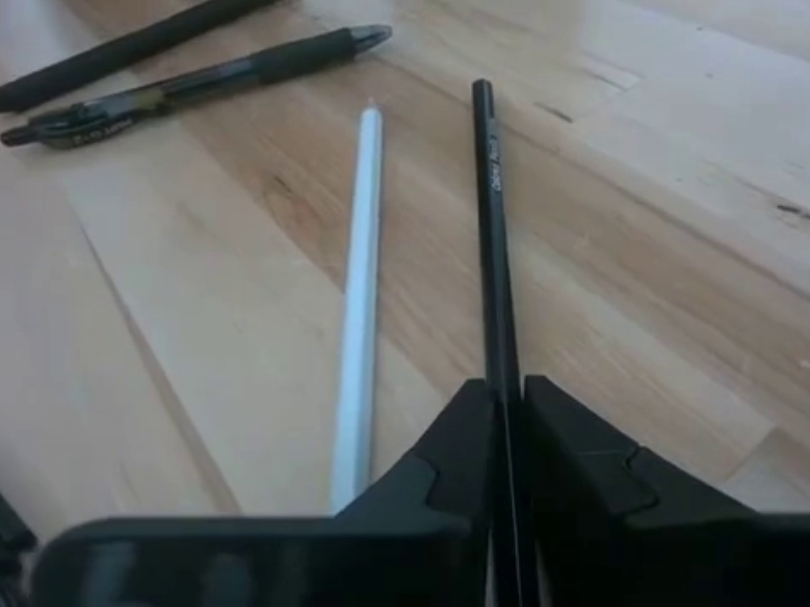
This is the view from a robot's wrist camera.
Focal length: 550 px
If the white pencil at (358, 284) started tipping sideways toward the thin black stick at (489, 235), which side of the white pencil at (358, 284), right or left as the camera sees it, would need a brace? Right.
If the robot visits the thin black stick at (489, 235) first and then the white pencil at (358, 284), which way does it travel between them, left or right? Left.
